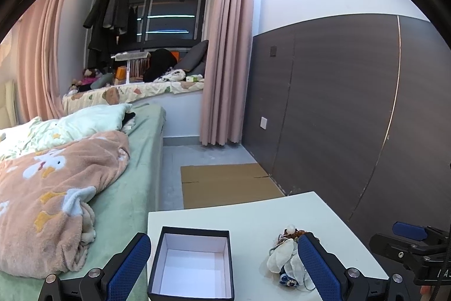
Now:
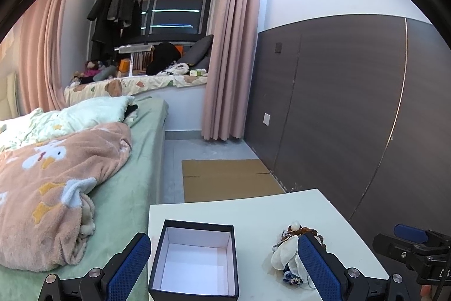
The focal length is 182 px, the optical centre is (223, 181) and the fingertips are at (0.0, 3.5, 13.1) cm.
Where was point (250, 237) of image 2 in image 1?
[246, 242]
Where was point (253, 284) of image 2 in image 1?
[250, 287]
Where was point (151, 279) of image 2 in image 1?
[150, 284]
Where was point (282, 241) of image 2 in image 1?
[278, 244]
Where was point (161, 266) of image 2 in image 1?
[160, 271]
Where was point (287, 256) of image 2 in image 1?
[282, 259]
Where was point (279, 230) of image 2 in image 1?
[276, 234]
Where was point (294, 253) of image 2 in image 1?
[290, 256]
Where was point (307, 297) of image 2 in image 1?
[304, 300]
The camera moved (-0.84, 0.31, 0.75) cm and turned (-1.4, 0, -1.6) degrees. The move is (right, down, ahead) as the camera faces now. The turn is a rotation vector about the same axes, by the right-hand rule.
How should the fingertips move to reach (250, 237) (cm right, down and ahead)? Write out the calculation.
Same point in image 1: (246, 242)
Lens distortion: small
Without the rotation = (246, 242) rotated by (1.4, 0, 1.6) degrees = (244, 238)
Parallax in x = 244 − 250 = -6 px, too small to triangulate
Depth ≈ 32.5 cm
Right of the camera ≈ 5.0 cm
Down from the camera ≈ 10.4 cm
From the fingertips = (right, down, depth) − fingertips = (5.0, 10.4, 32.5) − (0.0, 3.5, 13.1) = (5.0, 6.9, 19.4) cm
Would the fingertips close on that exact spot? no
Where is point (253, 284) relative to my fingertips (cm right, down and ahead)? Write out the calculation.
Same point in image 1: (250, 287)
Lens distortion: too large to triangulate
Depth ≈ 24.5 cm
Right of the camera ≈ 4.6 cm
Down from the camera ≈ 15.7 cm
From the fingertips = (right, down, depth) − fingertips = (4.6, 15.7, 24.5) − (0.0, 3.5, 13.1) = (4.6, 12.2, 11.4) cm
Would the fingertips close on that exact spot? no
